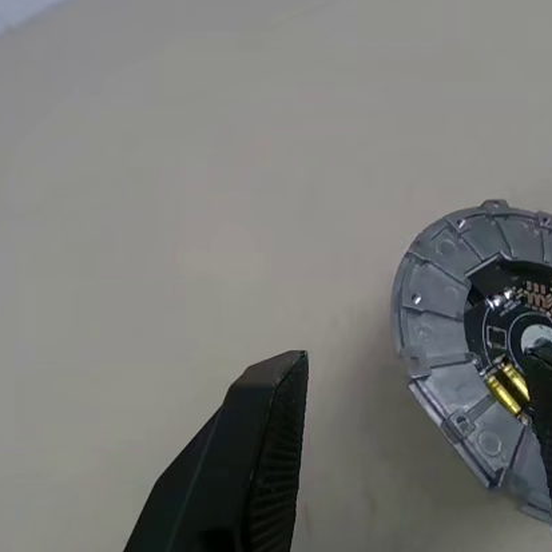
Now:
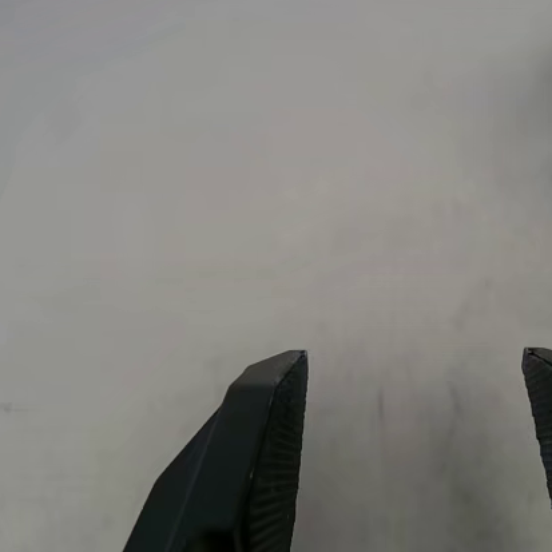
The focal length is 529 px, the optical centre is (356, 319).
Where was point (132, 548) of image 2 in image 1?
on the gripper
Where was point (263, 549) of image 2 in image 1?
on the gripper
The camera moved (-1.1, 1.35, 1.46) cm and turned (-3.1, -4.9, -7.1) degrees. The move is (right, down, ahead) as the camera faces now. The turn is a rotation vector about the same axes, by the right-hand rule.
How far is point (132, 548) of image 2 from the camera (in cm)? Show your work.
Match in image 1: it moves with the camera, so can't triangulate
Depth by eye ≈ 5.9 cm
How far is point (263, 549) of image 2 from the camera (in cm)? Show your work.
Match in image 1: it moves with the camera, so can't triangulate
Depth by eye ≈ 6.6 cm
